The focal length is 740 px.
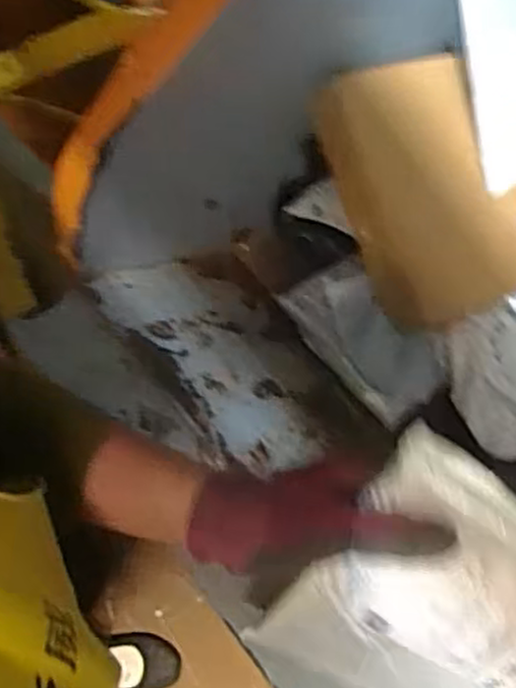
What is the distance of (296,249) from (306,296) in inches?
2.06

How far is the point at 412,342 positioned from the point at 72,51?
35.0 cm

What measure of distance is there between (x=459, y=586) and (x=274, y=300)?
0.403 m

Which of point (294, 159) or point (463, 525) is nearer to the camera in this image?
point (463, 525)

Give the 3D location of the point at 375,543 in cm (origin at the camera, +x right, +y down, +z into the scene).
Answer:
(5.9, 10.0, 36.7)

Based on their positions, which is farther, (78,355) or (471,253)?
(471,253)

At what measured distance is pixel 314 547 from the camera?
376mm

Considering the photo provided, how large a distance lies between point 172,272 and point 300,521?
36.3 centimetres

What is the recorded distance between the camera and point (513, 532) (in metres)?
0.344

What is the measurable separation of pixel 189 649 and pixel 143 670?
8.3 centimetres

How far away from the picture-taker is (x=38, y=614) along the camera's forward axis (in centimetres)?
32.2

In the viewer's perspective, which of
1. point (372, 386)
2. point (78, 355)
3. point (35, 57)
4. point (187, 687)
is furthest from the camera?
point (187, 687)

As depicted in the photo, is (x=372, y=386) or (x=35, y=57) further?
(x=372, y=386)

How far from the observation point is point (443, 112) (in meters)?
0.635

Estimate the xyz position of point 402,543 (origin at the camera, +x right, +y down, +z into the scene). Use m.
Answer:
(0.072, 0.099, 0.363)

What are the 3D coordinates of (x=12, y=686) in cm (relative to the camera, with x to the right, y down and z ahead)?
(-9.9, 13.8, 29.5)

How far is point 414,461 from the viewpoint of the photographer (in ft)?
1.147

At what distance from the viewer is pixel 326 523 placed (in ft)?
1.218

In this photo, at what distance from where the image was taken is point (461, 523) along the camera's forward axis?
1.155 ft

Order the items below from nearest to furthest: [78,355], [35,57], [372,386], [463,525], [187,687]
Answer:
[463,525]
[35,57]
[78,355]
[372,386]
[187,687]

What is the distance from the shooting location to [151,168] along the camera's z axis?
718mm

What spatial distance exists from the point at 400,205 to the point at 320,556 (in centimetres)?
38.7

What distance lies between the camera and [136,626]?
4.174 ft
